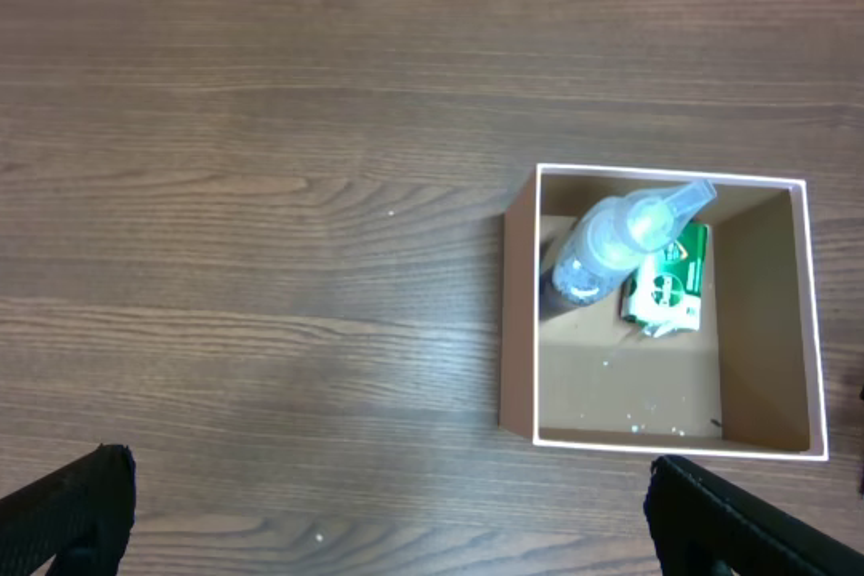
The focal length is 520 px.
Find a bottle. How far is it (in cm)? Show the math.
Position in the image: (631, 224)
Endpoints: (590, 208), (638, 265)
Size in pixels = √((638 - 590)² + (265 - 208)²) = 75 px
Actual size ≈ 4.5 cm
Depth = focal length · actual size / size in pixels = 520 · 4.5 / 75 = 31.2 cm
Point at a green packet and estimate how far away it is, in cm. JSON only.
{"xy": [663, 285], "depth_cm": 41.0}
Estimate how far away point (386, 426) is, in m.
0.422
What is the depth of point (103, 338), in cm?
43.2
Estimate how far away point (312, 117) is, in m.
0.470
